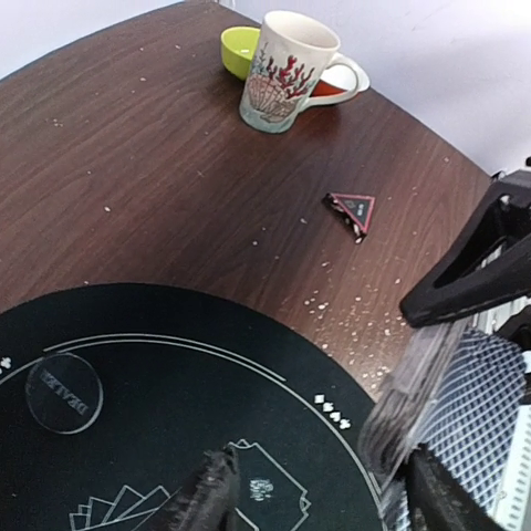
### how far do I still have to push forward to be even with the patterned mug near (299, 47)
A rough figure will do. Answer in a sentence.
Counting only the direction the gripper points, the patterned mug near (299, 47) is ahead of the jaw tips by 34 cm.

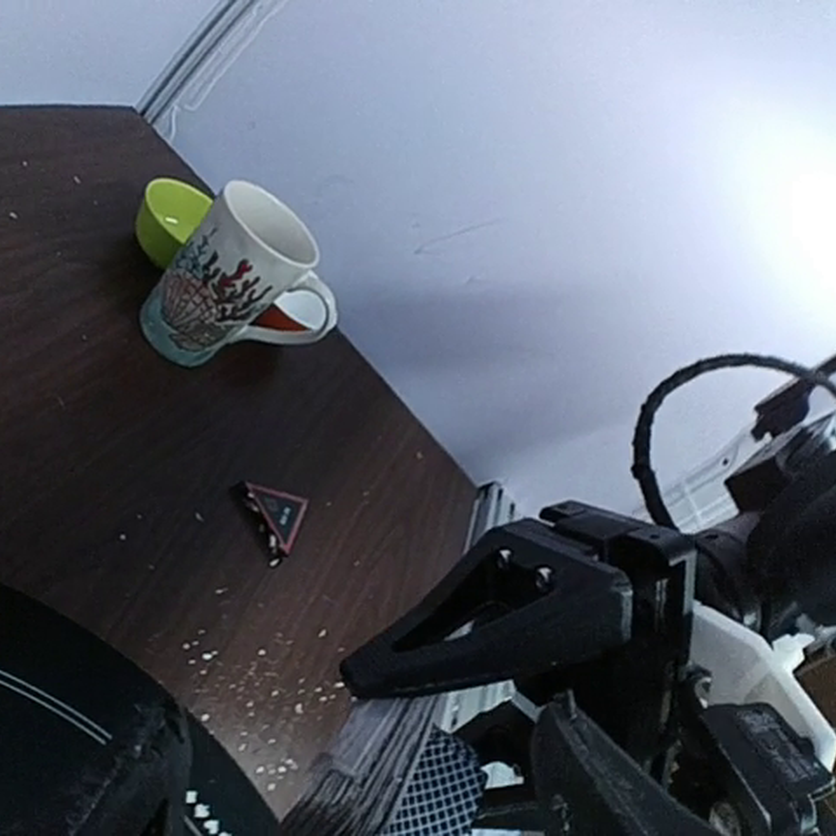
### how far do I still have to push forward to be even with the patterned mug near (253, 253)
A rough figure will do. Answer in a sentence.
Counting only the direction the gripper points, the patterned mug near (253, 253) is ahead of the jaw tips by 34 cm.

